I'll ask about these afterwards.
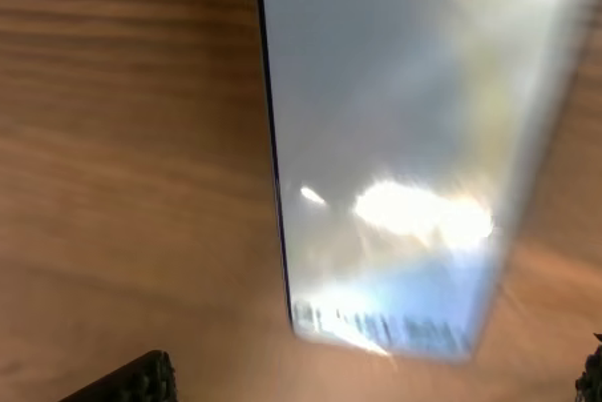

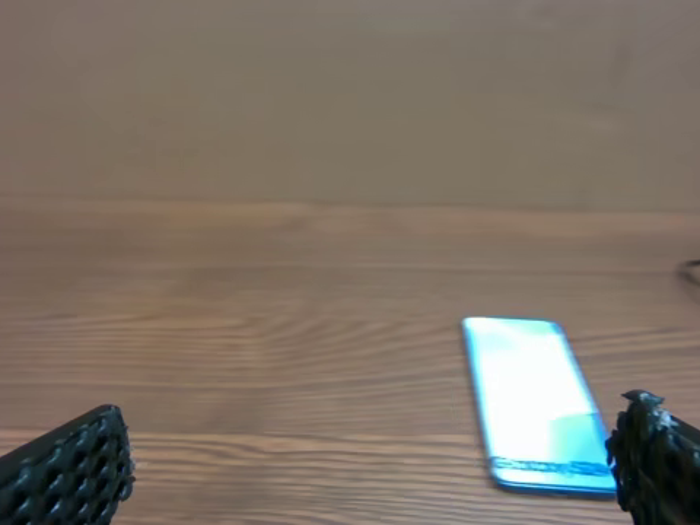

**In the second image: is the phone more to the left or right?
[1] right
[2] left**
1

